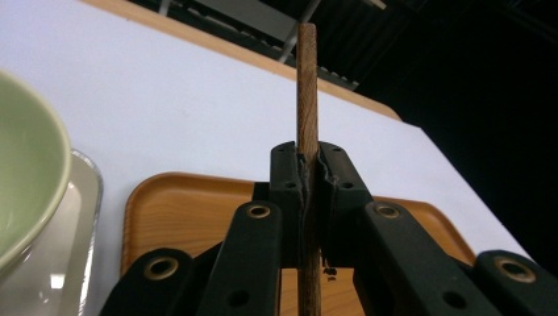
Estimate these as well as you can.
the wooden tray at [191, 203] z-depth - 19.7 cm.
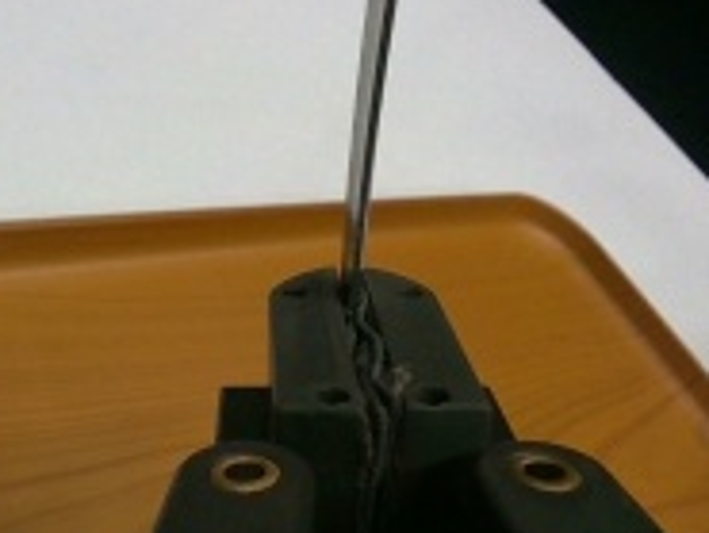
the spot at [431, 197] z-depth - 32.6 cm.
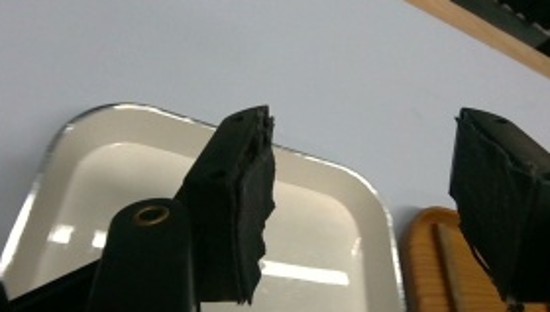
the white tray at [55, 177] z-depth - 15.8 cm.
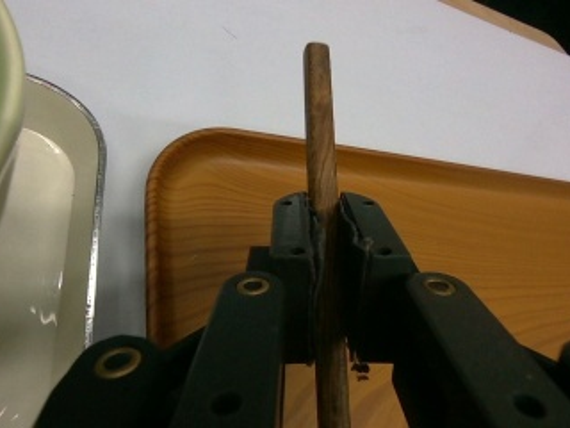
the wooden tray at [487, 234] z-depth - 20.5 cm.
